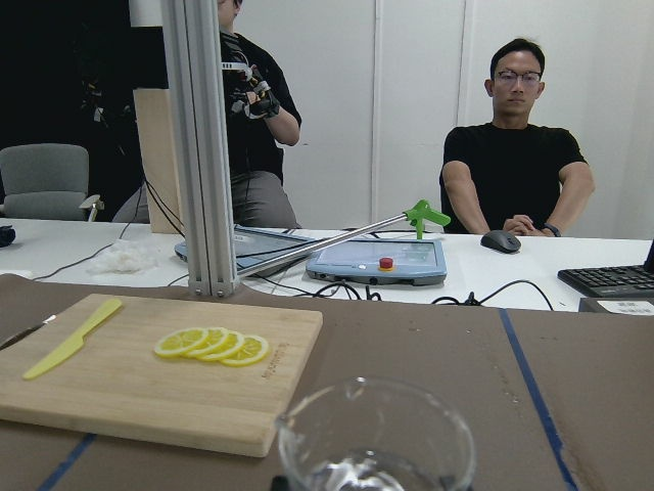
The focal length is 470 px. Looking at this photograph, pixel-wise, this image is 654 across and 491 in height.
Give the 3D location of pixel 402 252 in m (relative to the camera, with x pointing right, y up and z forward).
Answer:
(0.170, -0.019, 1.085)

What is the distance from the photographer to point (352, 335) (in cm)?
57.8

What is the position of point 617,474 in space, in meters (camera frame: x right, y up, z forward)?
(0.225, -0.179, 0.366)

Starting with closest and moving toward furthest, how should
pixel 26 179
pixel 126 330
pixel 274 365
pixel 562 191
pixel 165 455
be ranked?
pixel 165 455, pixel 274 365, pixel 126 330, pixel 562 191, pixel 26 179

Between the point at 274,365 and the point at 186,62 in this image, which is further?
the point at 186,62

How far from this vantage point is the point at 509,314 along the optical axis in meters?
0.624

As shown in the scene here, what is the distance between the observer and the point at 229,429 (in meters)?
0.395

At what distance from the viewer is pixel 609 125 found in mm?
2307

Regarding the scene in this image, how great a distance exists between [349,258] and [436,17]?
1.700 m

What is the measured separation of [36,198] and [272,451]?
2.532 metres

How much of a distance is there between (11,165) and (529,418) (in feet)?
8.945

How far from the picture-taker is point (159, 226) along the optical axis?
1355 millimetres

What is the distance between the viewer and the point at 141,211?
5.020ft

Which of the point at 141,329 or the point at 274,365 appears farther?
the point at 141,329

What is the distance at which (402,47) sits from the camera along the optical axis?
2311 millimetres

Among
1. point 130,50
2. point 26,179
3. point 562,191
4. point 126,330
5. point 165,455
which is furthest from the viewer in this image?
point 26,179

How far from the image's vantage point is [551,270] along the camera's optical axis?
1050mm

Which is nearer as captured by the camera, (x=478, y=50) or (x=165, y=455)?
(x=165, y=455)

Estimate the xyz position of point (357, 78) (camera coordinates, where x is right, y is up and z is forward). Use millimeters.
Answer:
(146, 835, 2385)

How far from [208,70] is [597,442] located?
565 millimetres

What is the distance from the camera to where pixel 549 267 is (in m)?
1.064

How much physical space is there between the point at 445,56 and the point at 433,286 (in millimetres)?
1700

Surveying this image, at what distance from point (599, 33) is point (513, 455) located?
7.937 ft
